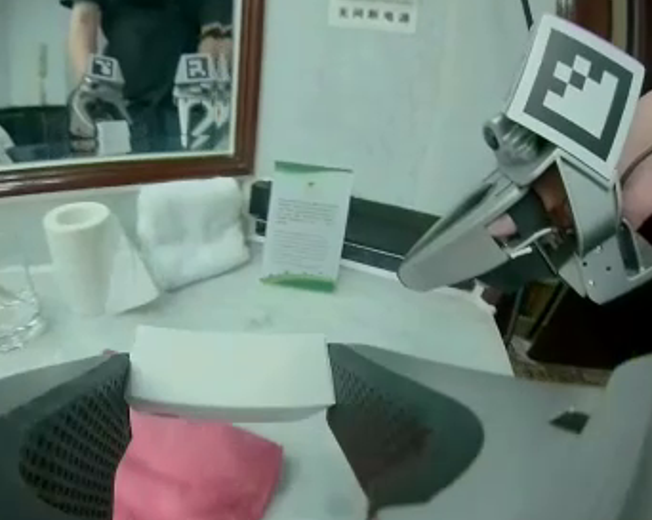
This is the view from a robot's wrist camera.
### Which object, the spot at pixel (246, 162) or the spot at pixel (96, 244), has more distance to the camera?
The spot at pixel (246, 162).

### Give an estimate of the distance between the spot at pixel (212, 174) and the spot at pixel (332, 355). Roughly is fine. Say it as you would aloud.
Thirty-one centimetres.

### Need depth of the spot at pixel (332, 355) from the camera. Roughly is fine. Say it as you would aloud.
Ten centimetres.

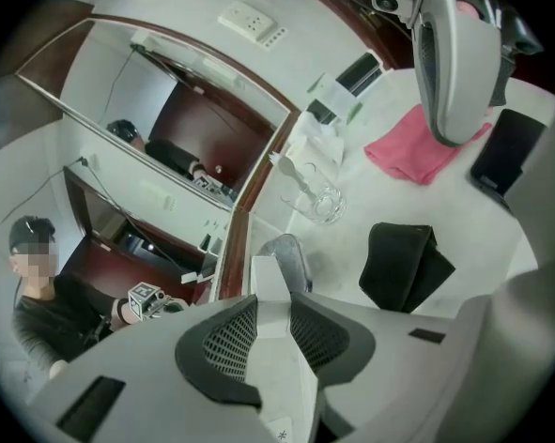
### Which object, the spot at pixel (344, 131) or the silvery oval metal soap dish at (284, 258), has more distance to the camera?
The spot at pixel (344, 131).

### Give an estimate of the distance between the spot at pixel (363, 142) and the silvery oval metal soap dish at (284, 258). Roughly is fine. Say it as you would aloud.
Thirty centimetres.

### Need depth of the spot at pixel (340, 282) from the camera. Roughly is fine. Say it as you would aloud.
Eighteen centimetres.

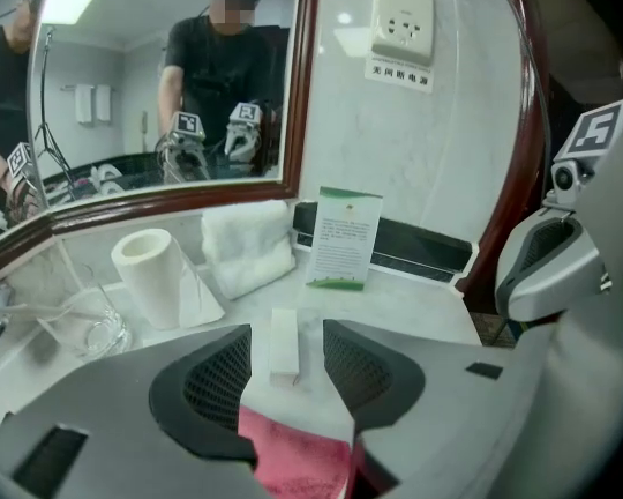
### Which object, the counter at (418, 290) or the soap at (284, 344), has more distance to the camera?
The counter.

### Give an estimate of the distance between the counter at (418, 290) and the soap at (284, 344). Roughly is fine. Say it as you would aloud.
Twenty-seven centimetres.

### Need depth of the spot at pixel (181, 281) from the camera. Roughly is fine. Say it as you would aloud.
Fourteen centimetres.

